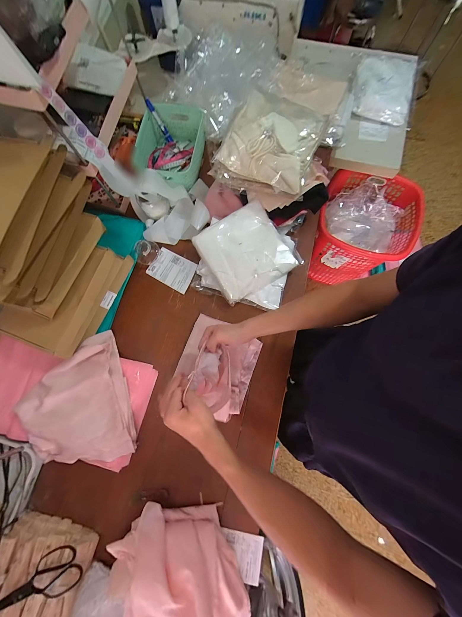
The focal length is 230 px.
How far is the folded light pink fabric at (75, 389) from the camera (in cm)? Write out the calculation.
Opposite edges: (105, 331), (105, 462)
True size parallel to the image plane ≈ 35.1 cm
Size in the image = 462 − 331 = 131 px
Distance from the camera = focal length × true size / size in the image = 230 × 35.1 / 131 = 61.6 cm
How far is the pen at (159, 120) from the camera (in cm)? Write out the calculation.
Opposite edges: (145, 97), (170, 142)
True size parallel to the image plane ≈ 17.4 cm
Size in the image = √((170 − 145)² + (142 − 97)²) = 51 px
Distance from the camera = focal length × true size / size in the image = 230 × 17.4 / 51 = 78.5 cm
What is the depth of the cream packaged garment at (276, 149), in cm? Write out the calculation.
Opposite edges: (228, 128), (312, 160)
True size parallel to the image plane ≈ 24.5 cm
Size in the image = √((312 − 228)² + (160 − 128)²) = 90 px
Distance from the camera = focal length × true size / size in the image = 230 × 24.5 / 90 = 62.6 cm
